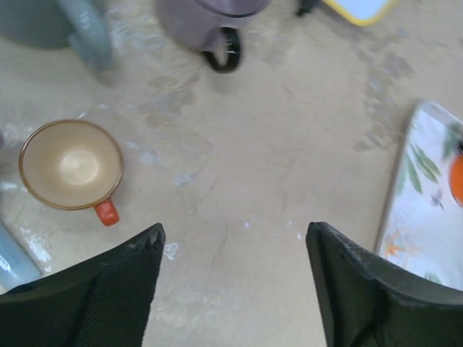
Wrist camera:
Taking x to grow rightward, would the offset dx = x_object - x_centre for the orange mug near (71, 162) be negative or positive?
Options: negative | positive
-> negative
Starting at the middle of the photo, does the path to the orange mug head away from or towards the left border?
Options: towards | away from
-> towards
